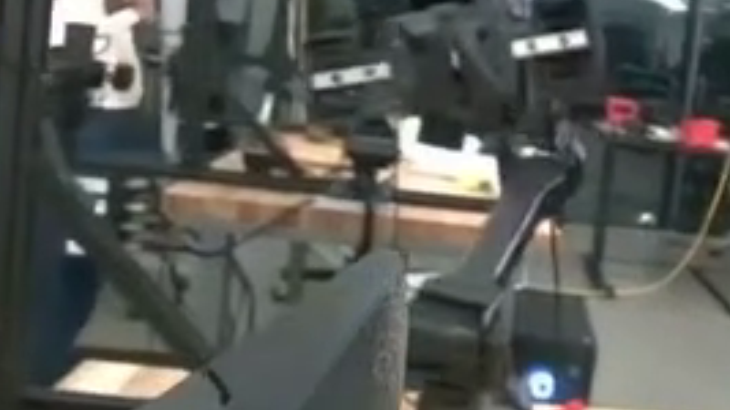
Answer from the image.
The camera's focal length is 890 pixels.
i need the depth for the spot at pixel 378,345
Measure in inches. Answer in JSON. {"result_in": 3.6}
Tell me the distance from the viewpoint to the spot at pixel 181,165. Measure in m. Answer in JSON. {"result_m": 1.954}
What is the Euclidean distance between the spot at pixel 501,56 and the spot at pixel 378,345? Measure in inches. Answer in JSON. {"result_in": 17.4}
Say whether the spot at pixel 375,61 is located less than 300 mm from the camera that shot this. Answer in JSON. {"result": false}
